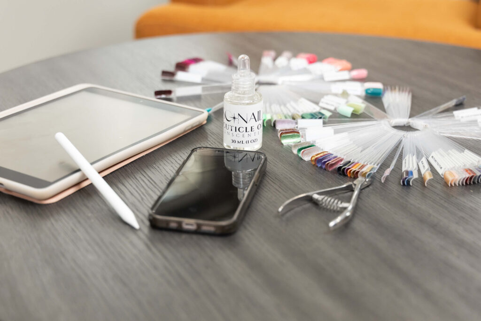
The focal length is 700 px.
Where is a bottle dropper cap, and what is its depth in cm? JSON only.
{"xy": [244, 77], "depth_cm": 62.9}
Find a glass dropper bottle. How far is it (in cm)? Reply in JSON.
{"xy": [243, 110], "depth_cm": 62.8}
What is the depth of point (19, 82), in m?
0.84
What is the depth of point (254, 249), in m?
0.54
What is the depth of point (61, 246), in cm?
54.1
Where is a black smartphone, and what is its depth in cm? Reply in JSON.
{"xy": [209, 191], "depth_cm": 57.9}
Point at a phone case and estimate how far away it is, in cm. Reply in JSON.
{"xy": [202, 223], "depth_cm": 54.2}
